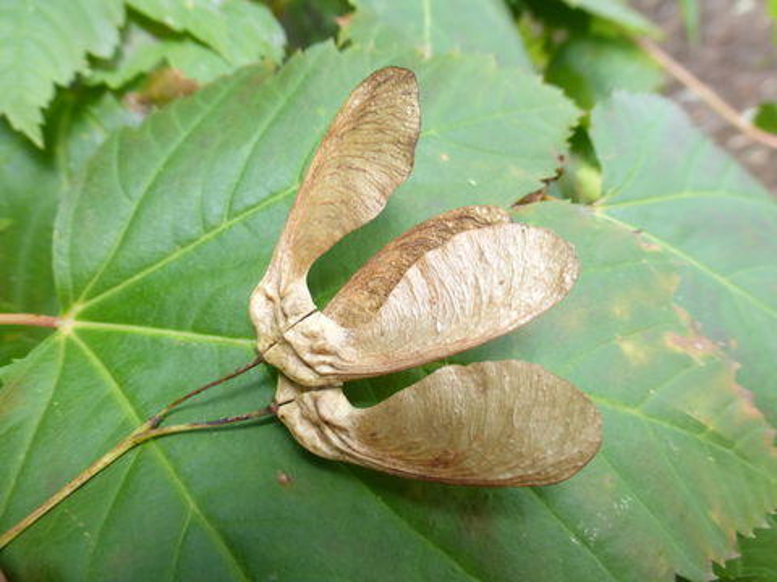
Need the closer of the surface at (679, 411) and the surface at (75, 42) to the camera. the surface at (679, 411)
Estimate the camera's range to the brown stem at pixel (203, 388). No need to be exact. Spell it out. five inches
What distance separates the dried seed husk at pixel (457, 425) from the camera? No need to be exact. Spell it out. five inches
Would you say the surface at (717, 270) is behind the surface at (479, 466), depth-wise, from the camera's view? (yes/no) yes
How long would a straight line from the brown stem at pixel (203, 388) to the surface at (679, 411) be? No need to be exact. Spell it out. two inches
